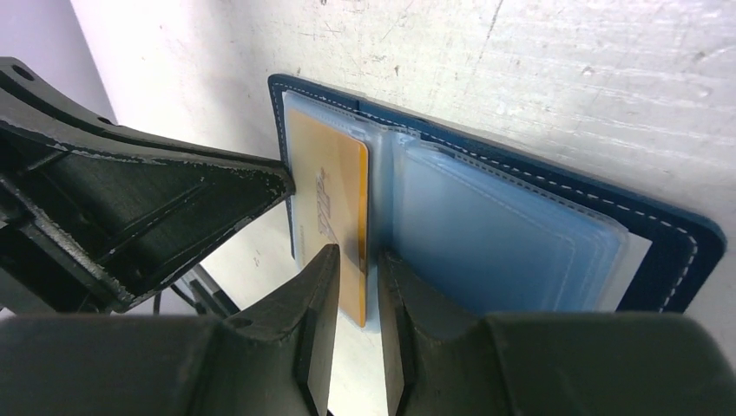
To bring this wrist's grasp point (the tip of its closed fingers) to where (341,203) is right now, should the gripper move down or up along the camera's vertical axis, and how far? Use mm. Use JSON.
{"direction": "up", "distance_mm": 20}

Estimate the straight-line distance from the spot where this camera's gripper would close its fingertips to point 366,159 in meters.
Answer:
0.040

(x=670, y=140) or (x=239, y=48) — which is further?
(x=239, y=48)

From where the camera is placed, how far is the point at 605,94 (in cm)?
7.7

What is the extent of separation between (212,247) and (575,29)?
0.487 ft

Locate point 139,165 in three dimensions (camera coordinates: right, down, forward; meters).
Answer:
(-0.087, -0.016, 0.144)

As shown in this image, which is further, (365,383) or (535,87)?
(365,383)

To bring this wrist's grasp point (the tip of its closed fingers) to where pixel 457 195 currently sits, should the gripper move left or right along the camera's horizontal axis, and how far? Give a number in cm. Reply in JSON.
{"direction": "right", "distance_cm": 3.1}

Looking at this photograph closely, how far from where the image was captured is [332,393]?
0.276 metres

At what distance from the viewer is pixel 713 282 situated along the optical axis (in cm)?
7.6

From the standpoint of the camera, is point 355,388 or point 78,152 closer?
point 78,152

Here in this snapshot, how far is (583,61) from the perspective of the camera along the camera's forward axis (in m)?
0.078

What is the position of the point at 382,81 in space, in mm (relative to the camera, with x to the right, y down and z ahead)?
(6, -41, 122)

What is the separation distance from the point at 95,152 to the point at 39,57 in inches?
18.96

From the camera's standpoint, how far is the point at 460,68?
0.099 meters

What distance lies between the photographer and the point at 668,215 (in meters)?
0.076

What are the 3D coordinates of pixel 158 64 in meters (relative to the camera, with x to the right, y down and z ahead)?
(-0.157, -0.109, 0.284)

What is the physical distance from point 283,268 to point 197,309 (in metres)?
0.319

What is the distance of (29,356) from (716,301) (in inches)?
4.34

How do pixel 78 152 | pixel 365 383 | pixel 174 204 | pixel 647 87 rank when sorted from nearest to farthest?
pixel 647 87 → pixel 78 152 → pixel 174 204 → pixel 365 383

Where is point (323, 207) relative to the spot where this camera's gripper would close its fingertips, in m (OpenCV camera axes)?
(-0.015, -0.018, 0.012)

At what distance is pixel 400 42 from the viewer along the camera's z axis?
11.1 cm

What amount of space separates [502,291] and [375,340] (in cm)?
9.9

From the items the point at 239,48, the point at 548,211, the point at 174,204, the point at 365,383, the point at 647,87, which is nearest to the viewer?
the point at 647,87

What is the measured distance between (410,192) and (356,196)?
0.022 m

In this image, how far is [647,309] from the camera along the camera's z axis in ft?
0.276

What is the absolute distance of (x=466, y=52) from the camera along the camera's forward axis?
3.79 inches
